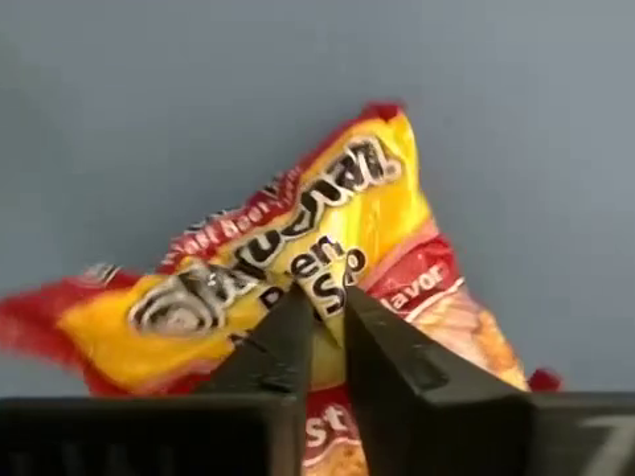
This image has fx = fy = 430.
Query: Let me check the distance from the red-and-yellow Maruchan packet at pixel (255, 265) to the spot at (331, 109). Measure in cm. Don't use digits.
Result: Six centimetres
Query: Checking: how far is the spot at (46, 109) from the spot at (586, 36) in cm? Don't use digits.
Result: Eighteen centimetres
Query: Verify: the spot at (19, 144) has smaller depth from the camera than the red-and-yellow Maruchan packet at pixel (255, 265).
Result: No
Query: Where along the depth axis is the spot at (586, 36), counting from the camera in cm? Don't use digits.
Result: Fifteen centimetres
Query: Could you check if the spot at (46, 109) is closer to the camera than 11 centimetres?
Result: No
